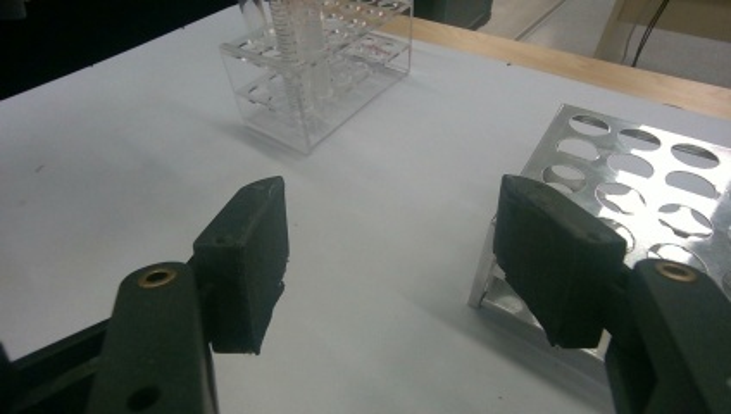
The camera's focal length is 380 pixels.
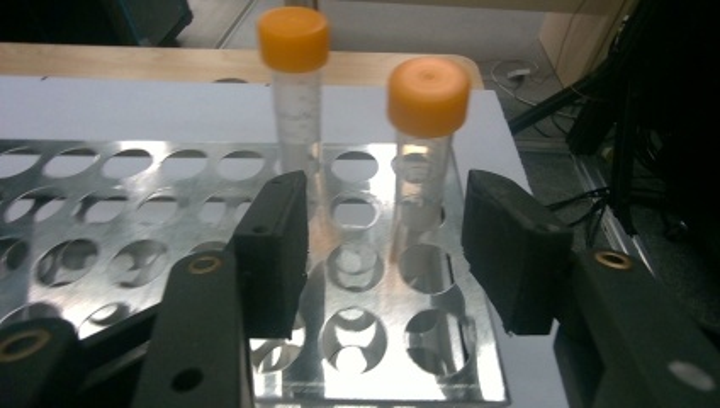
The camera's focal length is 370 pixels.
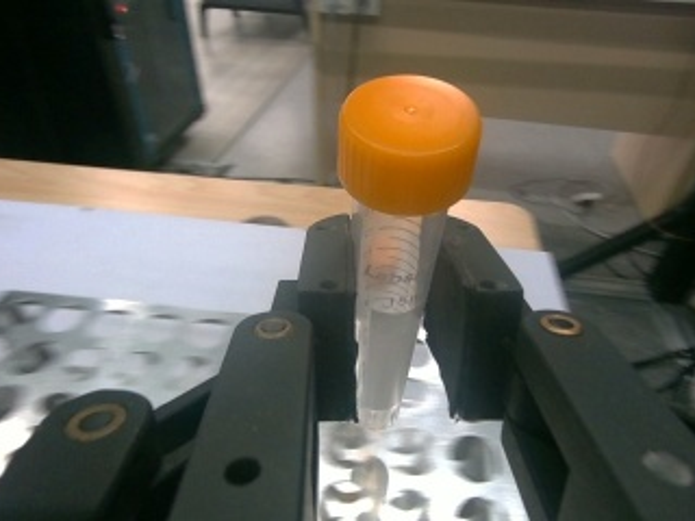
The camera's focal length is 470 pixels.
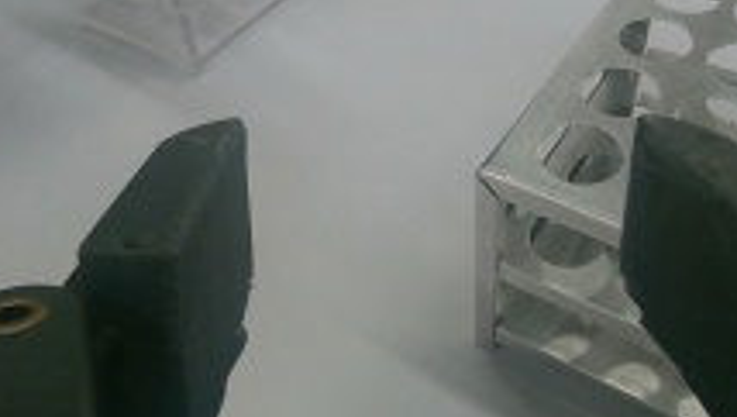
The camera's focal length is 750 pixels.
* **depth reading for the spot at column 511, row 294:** 8 inches.
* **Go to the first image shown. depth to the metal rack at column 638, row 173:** 7 inches.
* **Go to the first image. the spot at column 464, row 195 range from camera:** 10 inches.
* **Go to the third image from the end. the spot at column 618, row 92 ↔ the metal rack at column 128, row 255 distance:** 52 inches.
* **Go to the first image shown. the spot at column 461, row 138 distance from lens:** 12 inches.
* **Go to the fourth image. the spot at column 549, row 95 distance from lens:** 7 inches.
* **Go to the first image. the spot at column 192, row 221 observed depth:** 10 inches.
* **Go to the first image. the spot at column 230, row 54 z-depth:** 11 inches.
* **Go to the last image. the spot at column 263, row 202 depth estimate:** 10 inches.
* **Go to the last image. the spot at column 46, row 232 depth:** 10 inches.
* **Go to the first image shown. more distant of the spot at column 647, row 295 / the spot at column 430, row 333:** The spot at column 430, row 333.
